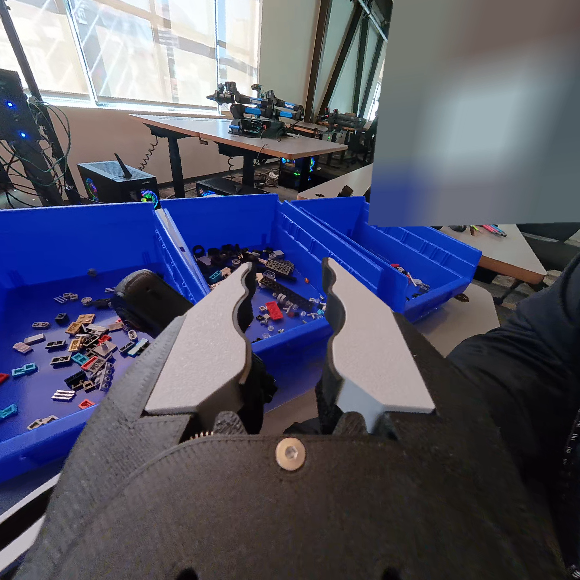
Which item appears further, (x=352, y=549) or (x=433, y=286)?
(x=433, y=286)

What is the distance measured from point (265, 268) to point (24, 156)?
1.320 meters

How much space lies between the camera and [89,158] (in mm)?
2142

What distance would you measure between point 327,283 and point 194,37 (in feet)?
12.356

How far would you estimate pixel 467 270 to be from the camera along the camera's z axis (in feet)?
1.407

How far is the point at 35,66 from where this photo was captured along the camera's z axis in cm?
171.2

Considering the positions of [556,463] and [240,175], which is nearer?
[556,463]

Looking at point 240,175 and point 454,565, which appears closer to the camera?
point 454,565

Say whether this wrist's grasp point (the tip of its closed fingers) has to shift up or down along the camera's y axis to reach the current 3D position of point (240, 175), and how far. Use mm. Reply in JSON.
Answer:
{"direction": "up", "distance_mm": 1780}

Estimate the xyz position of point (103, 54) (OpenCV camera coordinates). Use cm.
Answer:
(-153.6, -193.9, 200.1)

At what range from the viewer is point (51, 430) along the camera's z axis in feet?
0.560

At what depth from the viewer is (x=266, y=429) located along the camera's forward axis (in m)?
0.240

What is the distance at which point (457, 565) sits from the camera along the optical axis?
3.8 cm

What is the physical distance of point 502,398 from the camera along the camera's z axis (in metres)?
0.225

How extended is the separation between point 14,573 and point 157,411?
0.091 metres

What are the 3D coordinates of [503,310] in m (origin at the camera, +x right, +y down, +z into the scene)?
(1.647, 0.157, 1.878)

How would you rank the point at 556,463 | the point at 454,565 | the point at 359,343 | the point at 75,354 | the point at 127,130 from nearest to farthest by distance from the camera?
the point at 454,565
the point at 359,343
the point at 556,463
the point at 75,354
the point at 127,130

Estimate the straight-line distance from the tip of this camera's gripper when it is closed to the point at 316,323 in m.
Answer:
0.151

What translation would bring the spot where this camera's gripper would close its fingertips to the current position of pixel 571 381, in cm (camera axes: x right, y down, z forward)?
(27.0, 10.4, 8.0)

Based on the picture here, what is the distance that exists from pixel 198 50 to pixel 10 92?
8.907 feet

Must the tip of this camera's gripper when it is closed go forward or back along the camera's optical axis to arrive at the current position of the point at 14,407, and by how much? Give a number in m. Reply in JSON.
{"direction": "forward", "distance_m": 0.066}

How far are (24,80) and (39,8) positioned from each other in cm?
47.7

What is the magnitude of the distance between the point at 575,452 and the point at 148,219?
21.77 inches

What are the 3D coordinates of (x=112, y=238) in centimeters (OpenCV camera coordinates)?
(-26.8, -7.8, 36.7)

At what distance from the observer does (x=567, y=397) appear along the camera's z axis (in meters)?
0.227

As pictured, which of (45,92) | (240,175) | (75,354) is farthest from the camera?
(240,175)

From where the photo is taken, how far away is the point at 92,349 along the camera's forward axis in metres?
0.273
